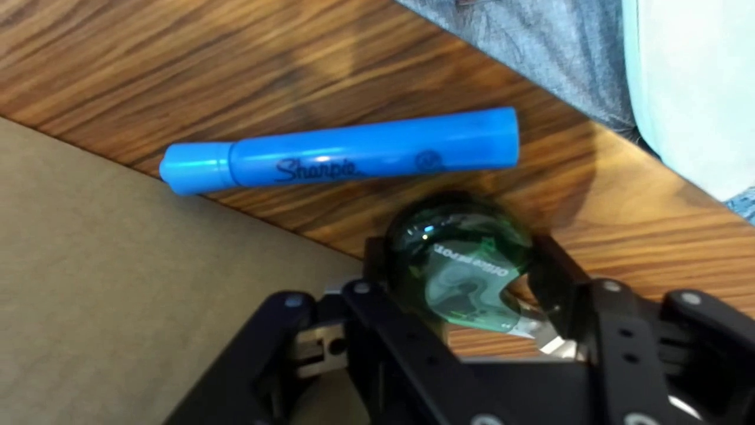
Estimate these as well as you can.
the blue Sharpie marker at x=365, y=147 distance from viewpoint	14 cm
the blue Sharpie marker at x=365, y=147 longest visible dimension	12 cm
